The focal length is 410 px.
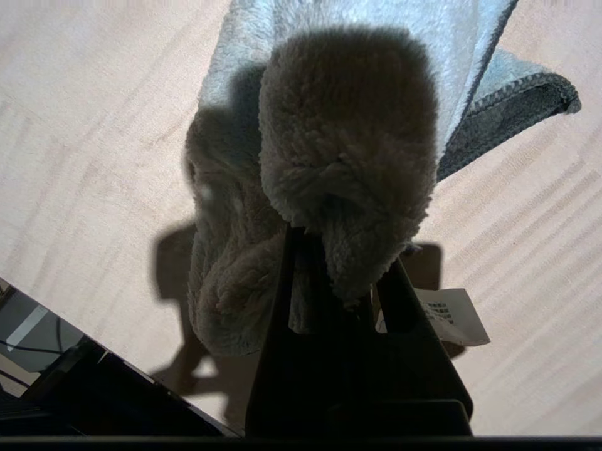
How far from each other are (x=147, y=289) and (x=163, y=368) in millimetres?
42

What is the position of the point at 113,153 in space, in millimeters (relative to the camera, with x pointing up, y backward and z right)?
(32, -179, -83)

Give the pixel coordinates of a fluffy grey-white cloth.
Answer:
(340, 143)

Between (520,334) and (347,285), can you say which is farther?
(520,334)

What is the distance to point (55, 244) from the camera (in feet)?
0.62

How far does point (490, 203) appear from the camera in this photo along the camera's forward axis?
0.596 feet

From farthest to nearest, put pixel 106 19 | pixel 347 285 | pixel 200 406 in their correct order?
pixel 200 406 → pixel 106 19 → pixel 347 285

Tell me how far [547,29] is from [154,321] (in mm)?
218

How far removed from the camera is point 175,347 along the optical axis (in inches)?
7.82

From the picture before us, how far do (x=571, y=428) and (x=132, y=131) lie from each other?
0.27 m

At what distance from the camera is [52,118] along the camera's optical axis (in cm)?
17.6

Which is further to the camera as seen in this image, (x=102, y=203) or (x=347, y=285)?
(x=102, y=203)

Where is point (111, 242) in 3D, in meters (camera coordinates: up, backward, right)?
(-0.008, -0.187, -0.088)

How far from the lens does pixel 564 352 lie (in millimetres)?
197

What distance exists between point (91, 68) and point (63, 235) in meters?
0.08

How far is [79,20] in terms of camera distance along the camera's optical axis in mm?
167

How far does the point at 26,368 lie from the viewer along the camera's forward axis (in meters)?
0.79

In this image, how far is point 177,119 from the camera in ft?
0.57

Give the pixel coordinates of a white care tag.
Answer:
[453, 316]
